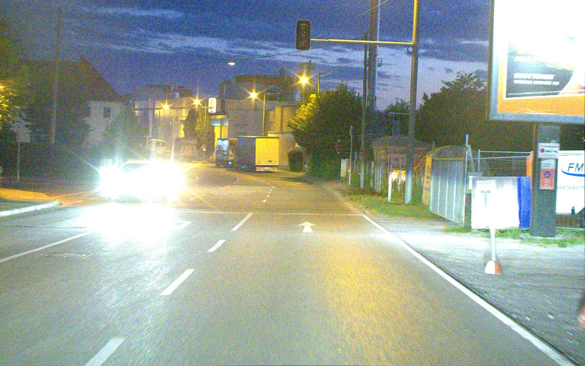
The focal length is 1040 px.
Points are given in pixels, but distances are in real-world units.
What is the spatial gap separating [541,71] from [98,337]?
15.6 m

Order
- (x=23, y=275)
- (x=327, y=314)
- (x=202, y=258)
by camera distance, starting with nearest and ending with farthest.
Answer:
(x=327, y=314), (x=23, y=275), (x=202, y=258)

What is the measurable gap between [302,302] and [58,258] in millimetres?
6226

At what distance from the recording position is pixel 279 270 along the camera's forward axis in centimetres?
1538

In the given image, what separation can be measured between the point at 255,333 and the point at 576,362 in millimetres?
2883

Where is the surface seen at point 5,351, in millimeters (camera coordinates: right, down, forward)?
(-2297, 1380, 8411)

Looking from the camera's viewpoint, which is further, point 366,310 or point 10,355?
point 366,310

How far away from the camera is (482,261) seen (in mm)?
18222

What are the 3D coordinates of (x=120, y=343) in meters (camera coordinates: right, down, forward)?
(-1.45, 1.38, 8.87)

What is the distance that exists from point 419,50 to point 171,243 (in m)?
19.2

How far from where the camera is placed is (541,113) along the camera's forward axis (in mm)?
22619

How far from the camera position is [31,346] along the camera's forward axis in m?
8.65

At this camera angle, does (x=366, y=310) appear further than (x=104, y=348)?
Yes

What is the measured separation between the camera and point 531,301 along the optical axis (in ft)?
41.3

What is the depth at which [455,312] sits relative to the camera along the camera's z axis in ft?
36.8

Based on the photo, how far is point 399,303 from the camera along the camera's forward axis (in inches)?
473

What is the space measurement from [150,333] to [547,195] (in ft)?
49.2

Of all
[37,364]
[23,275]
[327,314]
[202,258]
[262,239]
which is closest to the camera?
[37,364]

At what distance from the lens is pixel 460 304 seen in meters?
11.9

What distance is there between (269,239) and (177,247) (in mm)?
3051

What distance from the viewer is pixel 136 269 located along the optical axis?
15152 mm

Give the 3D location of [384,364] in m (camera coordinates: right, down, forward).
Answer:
(0.74, 1.45, 8.23)

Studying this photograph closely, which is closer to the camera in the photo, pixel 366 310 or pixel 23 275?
pixel 366 310
